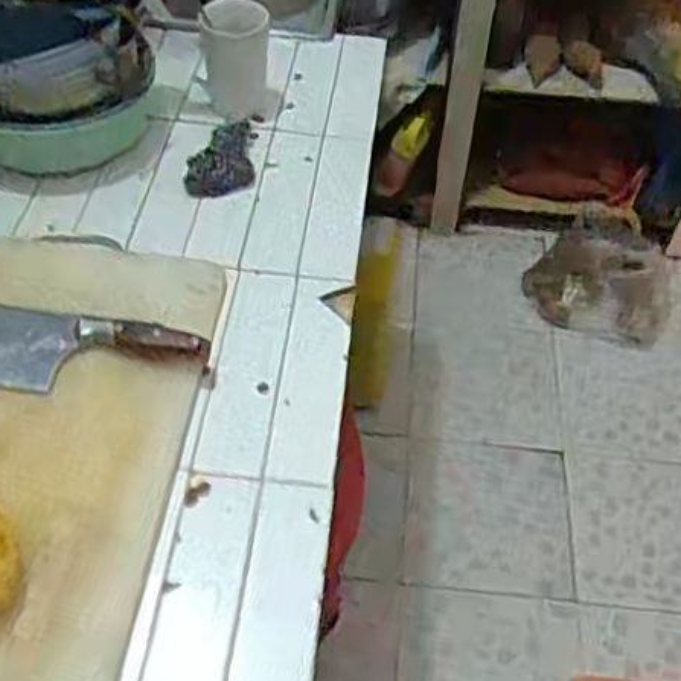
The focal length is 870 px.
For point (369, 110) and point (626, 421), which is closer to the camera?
point (369, 110)

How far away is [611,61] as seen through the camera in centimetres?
167.7

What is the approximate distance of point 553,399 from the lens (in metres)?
1.70

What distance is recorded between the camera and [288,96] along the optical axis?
3.510 feet

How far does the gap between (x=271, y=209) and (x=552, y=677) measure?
90.8cm

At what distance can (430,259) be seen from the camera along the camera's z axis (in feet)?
6.15

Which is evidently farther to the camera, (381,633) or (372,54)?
(381,633)

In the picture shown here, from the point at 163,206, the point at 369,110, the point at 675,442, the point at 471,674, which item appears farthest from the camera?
the point at 675,442

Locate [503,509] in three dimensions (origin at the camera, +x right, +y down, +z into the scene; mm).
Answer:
(291, 300, 1555)

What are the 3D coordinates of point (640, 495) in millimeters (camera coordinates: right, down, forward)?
(546, 282, 1583)

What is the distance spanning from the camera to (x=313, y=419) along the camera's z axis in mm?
762

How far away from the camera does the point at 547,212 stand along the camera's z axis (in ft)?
6.37

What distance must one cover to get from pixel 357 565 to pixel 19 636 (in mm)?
890

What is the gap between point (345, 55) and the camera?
114.9cm

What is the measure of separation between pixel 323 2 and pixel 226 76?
0.57 meters

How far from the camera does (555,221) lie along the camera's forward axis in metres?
1.95

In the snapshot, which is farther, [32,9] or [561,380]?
[561,380]

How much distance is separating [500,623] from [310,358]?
0.82 meters

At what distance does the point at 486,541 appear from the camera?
1.51m

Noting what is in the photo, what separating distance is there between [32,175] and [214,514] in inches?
17.77

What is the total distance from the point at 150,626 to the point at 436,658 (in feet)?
2.80

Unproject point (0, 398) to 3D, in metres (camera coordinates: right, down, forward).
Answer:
(-0.285, 0.048, 0.733)

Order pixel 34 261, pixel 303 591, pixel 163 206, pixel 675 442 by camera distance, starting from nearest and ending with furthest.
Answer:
pixel 303 591 → pixel 34 261 → pixel 163 206 → pixel 675 442
